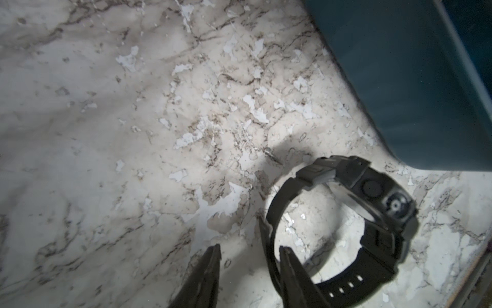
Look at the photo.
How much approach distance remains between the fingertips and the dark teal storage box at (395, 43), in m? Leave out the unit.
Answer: 0.054
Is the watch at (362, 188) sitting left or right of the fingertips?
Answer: right
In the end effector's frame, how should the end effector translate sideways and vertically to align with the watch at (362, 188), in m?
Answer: 0.058 right / 0.035 up
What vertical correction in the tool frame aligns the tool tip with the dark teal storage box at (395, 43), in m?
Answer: 0.098 up
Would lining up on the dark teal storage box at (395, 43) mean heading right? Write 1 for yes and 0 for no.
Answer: 1
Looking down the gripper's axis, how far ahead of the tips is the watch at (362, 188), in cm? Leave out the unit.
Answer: 0.8
